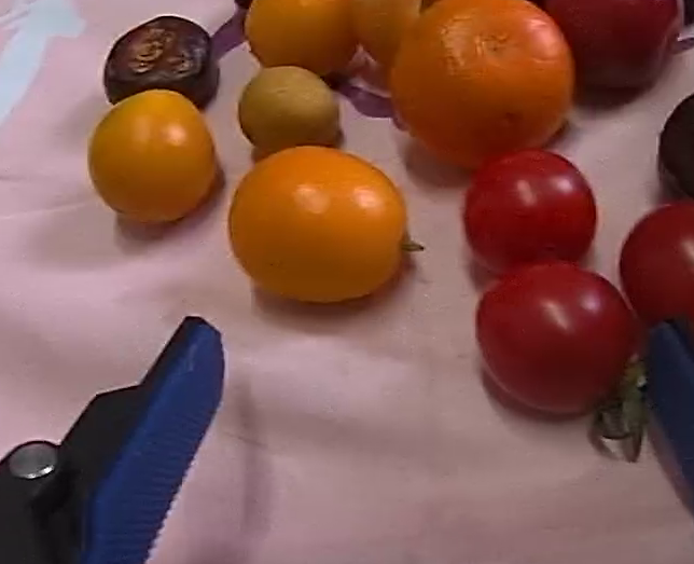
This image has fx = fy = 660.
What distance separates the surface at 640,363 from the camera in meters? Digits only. 0.120
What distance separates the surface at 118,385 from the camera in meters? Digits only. 0.162
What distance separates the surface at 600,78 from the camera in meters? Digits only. 0.158
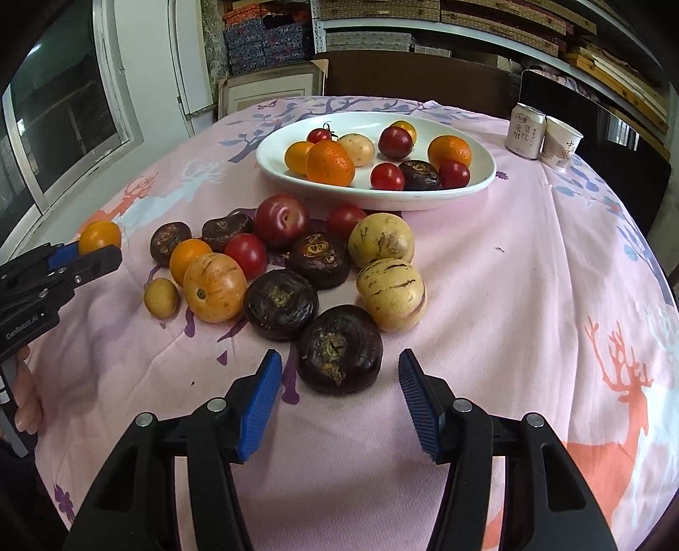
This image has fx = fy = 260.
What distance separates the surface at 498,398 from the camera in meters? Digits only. 0.111
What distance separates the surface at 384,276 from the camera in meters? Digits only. 0.126
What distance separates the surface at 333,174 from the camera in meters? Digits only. 0.194
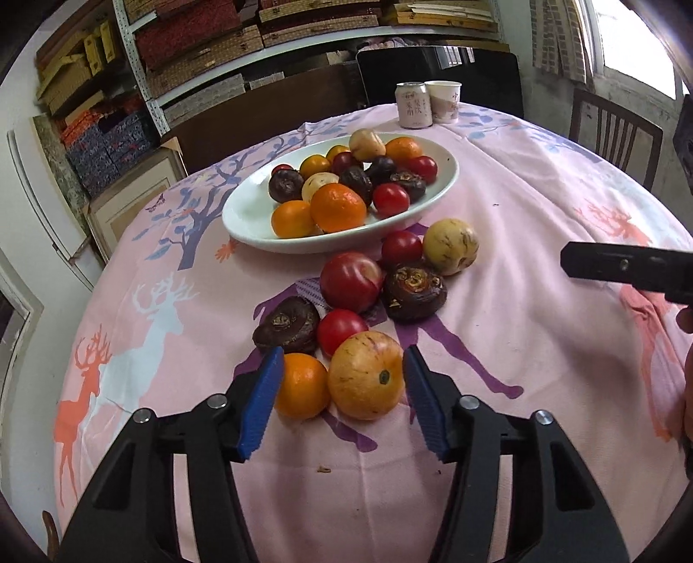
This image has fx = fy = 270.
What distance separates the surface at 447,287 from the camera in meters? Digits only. 0.176
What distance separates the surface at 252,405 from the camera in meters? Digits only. 0.078
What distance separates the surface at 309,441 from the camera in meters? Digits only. 0.127
